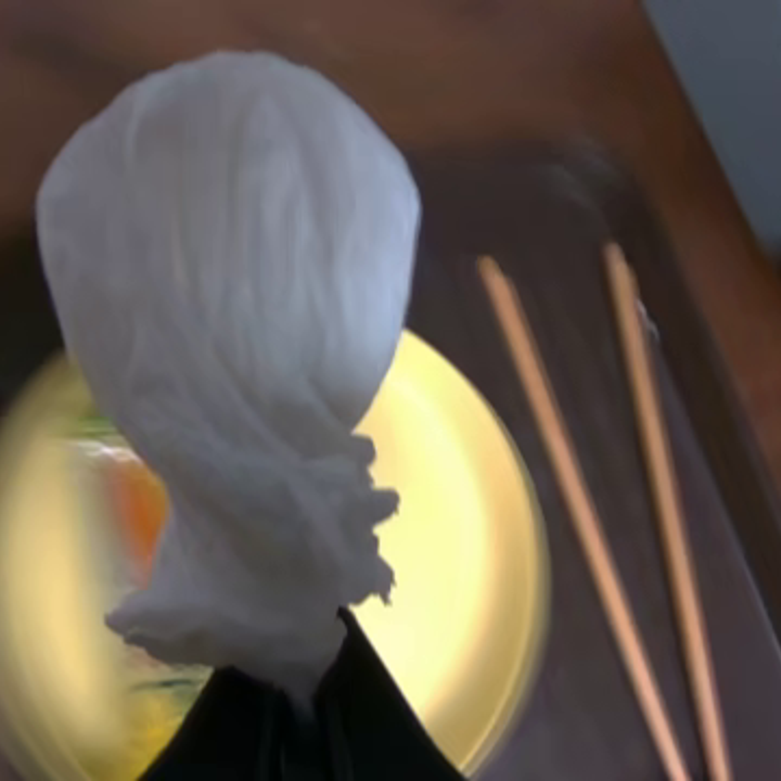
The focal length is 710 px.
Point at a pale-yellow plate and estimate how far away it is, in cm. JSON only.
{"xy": [471, 552], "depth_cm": 26.1}
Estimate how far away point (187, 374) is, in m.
0.087
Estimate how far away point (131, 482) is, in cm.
23.8
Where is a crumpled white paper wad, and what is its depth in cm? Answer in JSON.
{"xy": [235, 326], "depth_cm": 8.8}
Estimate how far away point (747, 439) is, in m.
0.301
